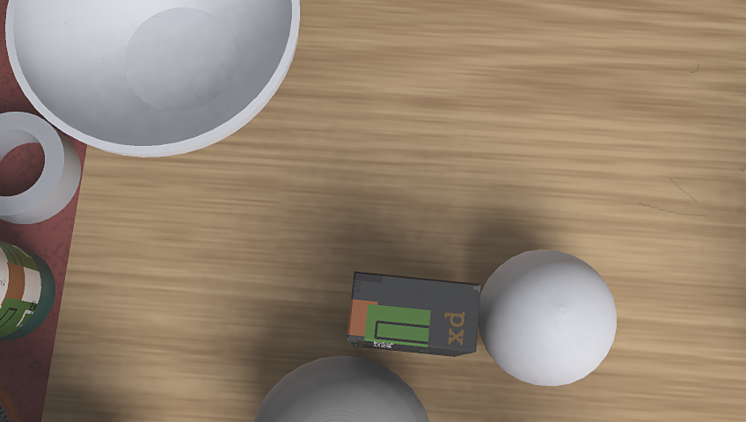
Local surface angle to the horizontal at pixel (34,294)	90 degrees
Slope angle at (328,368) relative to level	62 degrees
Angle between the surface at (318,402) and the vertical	53 degrees
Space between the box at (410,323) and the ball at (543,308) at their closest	0.6 centimetres
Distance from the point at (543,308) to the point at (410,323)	5.5 centimetres
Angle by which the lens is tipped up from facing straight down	13 degrees
